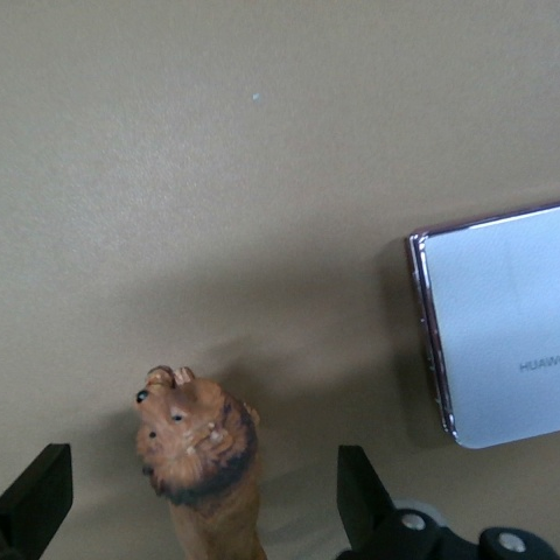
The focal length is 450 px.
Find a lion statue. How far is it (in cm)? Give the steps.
Pixel: (198, 448)
Opposite edges: (143, 467), (259, 460)
Span in the image = √((259 - 143)² + (467 - 460)²) = 116 px
True span ≈ 3.4 cm
Depth = focal length × true span / span in the image = 450 × 3.4 / 116 = 13.2 cm
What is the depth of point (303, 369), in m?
0.19
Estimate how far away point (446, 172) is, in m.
0.18
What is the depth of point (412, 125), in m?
0.18
